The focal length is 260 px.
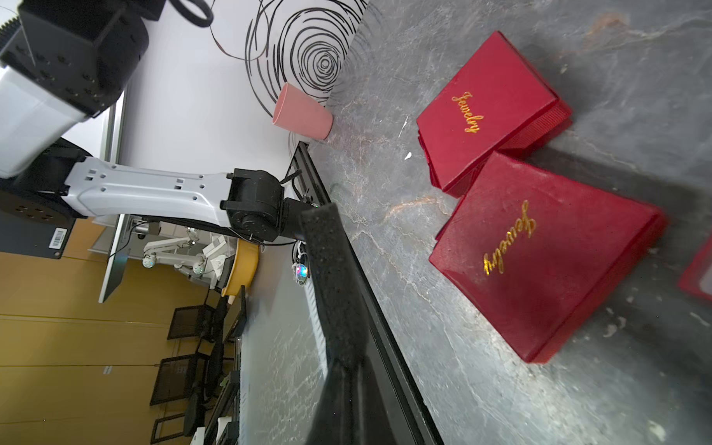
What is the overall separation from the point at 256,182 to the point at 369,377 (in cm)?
35.2

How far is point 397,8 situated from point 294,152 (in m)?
0.397

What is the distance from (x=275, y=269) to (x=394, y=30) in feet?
1.646

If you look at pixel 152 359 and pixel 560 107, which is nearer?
pixel 560 107

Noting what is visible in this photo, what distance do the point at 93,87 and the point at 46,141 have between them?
0.110 metres

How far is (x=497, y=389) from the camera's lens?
172mm

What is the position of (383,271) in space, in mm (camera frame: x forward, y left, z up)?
(294, -30, -51)

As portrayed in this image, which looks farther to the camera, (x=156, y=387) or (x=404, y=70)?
(x=156, y=387)

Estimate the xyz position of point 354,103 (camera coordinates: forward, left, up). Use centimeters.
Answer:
(46.5, 0.3, 19.9)

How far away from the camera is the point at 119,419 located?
7.738 ft

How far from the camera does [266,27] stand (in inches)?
21.57

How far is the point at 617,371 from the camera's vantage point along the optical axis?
0.131 metres

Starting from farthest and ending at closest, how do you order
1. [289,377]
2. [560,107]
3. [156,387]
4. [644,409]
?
[156,387] → [289,377] → [560,107] → [644,409]

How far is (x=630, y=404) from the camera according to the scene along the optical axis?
0.413 feet

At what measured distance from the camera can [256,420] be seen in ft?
1.624

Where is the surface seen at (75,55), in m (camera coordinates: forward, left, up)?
(0.171, 0.192, 0.106)

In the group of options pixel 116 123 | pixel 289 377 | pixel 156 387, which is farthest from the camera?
pixel 156 387

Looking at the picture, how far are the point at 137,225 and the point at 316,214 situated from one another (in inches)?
40.55

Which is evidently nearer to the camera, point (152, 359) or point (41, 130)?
point (41, 130)

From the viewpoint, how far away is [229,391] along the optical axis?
0.648m

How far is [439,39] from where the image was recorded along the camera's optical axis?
1.003 ft

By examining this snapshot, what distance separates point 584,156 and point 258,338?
0.637m

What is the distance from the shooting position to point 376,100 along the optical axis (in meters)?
0.399
